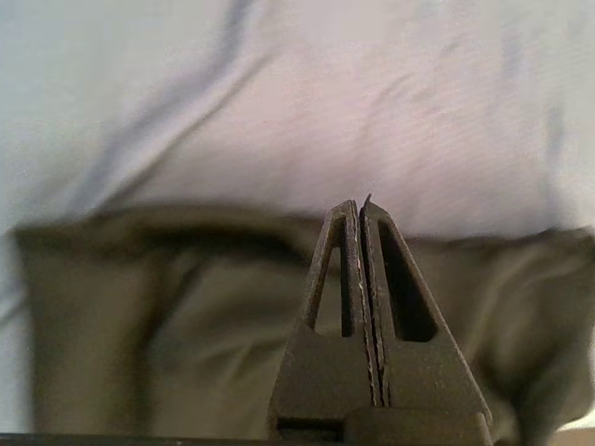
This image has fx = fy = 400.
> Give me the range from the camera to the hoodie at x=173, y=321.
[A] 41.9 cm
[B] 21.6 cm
B
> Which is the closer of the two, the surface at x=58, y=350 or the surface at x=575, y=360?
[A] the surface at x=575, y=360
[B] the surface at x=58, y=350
B
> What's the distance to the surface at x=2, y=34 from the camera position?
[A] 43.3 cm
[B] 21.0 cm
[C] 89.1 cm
B
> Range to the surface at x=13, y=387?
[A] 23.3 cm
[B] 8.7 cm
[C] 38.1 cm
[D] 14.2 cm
A
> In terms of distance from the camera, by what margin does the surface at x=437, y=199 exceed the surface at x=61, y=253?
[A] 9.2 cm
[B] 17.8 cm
B
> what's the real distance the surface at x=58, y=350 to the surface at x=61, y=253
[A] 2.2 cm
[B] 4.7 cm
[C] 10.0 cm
B
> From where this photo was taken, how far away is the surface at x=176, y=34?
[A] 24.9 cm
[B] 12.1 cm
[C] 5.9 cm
A
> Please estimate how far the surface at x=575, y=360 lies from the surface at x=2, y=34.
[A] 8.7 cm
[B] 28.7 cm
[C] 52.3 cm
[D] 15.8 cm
C
